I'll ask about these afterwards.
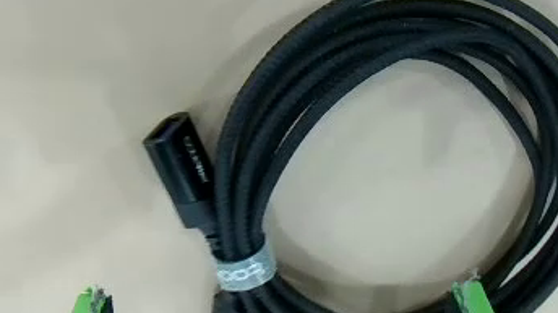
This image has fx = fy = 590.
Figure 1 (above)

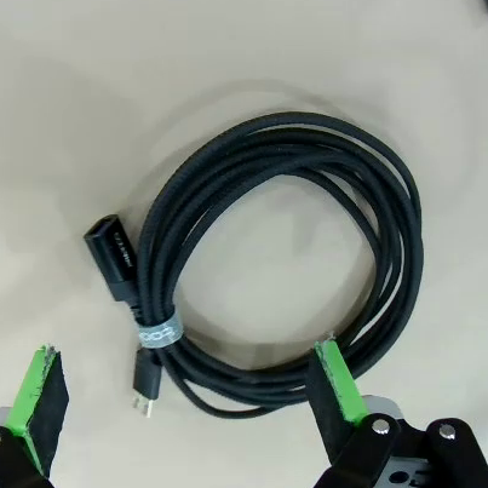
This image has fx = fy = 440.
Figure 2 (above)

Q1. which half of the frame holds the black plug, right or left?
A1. Left.

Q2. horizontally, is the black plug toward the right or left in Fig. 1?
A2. Left.

